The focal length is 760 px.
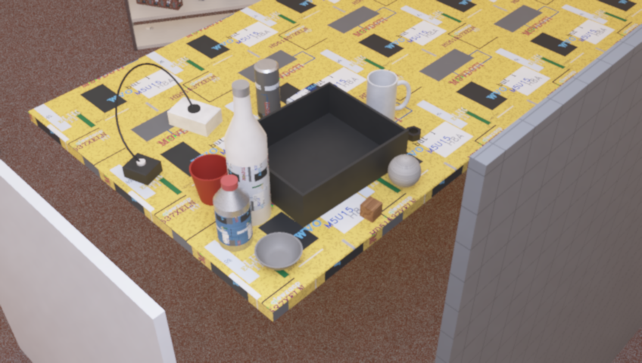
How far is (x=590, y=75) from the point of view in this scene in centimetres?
84.6

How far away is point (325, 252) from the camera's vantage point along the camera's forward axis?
1.393 m

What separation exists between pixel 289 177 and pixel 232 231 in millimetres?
229

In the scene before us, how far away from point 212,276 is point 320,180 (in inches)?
33.33

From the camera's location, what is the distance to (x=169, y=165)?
5.171ft

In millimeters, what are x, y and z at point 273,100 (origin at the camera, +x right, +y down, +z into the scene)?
(-103, -176, 1651)

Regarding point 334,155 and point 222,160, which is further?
point 334,155

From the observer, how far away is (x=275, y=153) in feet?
5.242

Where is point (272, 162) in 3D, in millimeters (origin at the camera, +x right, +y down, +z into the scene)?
(-102, -40, 1578)

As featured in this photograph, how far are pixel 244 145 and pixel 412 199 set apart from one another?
377 millimetres

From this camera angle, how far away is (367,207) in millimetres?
1436

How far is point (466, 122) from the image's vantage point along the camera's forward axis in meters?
1.682

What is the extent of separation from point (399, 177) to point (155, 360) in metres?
0.599

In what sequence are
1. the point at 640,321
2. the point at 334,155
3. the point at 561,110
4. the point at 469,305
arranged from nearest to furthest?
the point at 561,110
the point at 469,305
the point at 334,155
the point at 640,321

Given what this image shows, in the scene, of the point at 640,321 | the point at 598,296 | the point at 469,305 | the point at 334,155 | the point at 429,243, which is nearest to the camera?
the point at 469,305

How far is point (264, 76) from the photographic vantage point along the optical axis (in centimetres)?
160.3

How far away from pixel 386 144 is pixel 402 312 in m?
0.807

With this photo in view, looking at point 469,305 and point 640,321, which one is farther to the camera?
point 640,321

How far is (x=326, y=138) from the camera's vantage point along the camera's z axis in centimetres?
163.5

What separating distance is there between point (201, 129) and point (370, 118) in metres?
0.367

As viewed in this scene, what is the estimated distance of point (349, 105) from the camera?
163.3 cm

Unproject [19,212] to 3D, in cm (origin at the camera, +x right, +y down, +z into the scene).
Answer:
(-51.7, 5.4, 129.7)

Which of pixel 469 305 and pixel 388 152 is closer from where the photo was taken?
pixel 469 305
